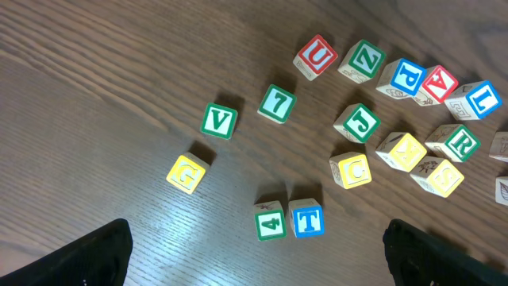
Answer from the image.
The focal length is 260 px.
Input: From the viewpoint of the camera, is the yellow-edged wooden cube near column 401, row 150 to the right or left of the yellow cube near column 189, row 169?
Output: Right
Input: Given that the yellow cube near column 189, row 169 won't move, must the B-sided cube near column 357, row 123 go left or right to reach it?
Output: Left
Input: On screen, is the yellow cube near column 189, row 169 positioned down or up compared with the B-sided cube near column 357, row 123?
Output: Down
Input: Is the yellow cube near column 189, row 169 narrower than 6 centimeters or not? Reply YES or NO.
Output: YES
